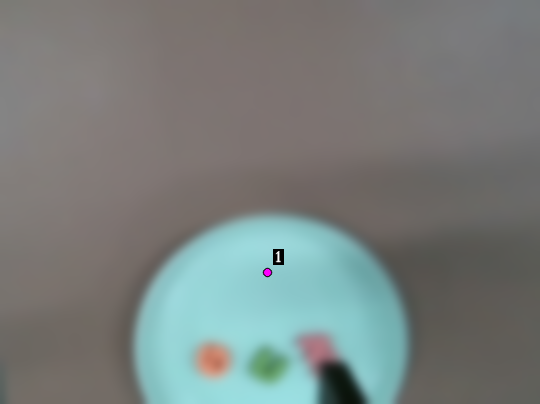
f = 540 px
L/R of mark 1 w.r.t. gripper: right
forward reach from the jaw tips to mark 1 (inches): 9.4
